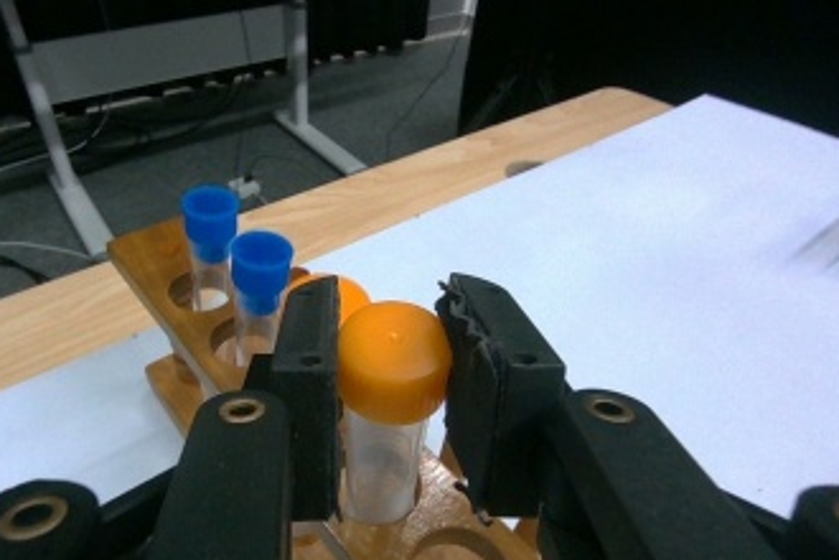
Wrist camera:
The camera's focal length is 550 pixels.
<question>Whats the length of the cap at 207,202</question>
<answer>0.022 meters.</answer>
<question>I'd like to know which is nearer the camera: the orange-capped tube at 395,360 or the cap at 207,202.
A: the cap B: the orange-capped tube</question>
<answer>B: the orange-capped tube</answer>
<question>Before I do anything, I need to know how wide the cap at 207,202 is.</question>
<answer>0.014 meters.</answer>
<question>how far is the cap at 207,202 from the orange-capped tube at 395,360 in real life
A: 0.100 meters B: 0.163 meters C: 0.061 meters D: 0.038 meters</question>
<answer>A: 0.100 meters</answer>
